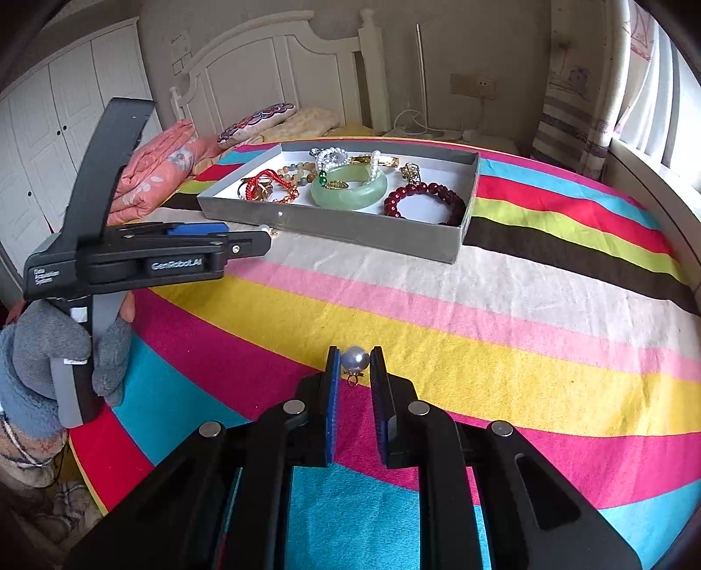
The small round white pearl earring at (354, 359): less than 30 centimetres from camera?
Yes
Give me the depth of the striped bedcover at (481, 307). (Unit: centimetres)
Around 15.5 centimetres
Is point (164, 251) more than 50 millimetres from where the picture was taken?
Yes
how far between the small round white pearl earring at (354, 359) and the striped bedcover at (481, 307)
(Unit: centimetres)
Around 9.1 centimetres
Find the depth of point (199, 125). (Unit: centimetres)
Around 136.4 centimetres
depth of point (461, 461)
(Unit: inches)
Around 2.1 inches
